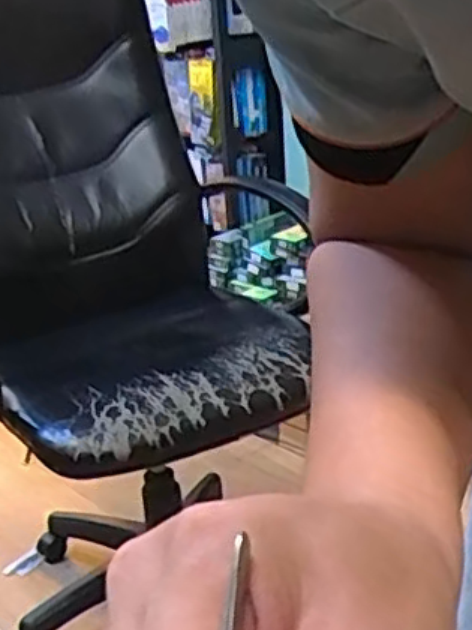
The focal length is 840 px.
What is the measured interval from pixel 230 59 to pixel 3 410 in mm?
1300

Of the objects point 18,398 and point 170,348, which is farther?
point 170,348

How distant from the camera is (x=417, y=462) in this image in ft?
0.92

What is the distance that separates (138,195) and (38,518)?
33.49 inches

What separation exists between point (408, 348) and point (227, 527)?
0.17 meters

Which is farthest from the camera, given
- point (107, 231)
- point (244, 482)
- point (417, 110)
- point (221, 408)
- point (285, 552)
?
point (244, 482)

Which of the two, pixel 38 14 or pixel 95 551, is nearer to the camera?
pixel 38 14

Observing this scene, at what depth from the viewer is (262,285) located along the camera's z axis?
6.852ft

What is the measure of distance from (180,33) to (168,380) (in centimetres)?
128.0

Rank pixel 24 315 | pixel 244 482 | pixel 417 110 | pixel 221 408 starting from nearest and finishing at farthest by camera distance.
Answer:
1. pixel 417 110
2. pixel 221 408
3. pixel 24 315
4. pixel 244 482

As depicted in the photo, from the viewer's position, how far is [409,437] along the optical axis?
29.4 centimetres

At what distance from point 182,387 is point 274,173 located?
4.115ft

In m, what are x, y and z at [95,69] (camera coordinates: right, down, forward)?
(-0.254, -0.435, 1.553)

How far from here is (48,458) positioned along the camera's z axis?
43.51 inches

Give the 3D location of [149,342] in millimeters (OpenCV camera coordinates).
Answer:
(-154, 49, 1495)

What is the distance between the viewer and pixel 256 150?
2296 mm

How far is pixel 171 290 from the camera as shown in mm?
1585

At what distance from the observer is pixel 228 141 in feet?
7.37

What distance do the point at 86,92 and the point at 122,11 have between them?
0.534 feet

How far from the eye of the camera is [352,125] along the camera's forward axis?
1.146 feet

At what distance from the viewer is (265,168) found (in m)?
2.33

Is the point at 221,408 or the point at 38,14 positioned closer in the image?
the point at 221,408

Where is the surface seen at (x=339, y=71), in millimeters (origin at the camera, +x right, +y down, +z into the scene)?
(39, -91, 335)
